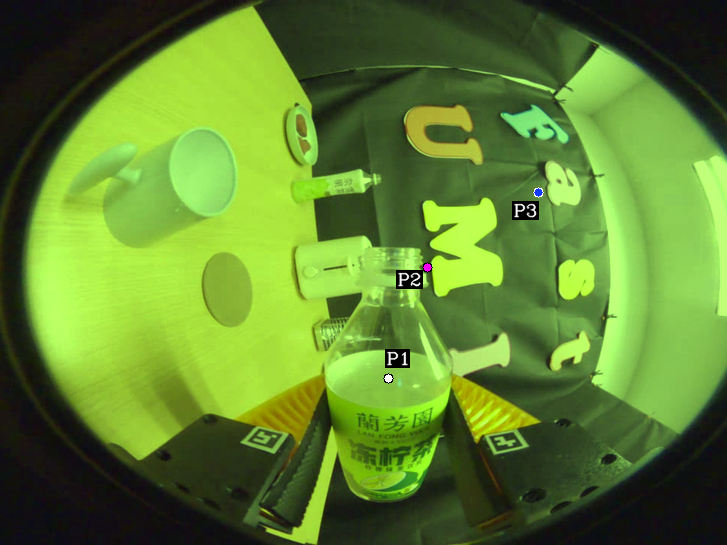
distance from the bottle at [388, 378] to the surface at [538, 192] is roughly 1.020 meters
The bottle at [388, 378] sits 0.092 meters from the camera.
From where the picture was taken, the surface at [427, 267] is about 0.759 meters away.
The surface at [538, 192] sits 0.731 meters from the camera.
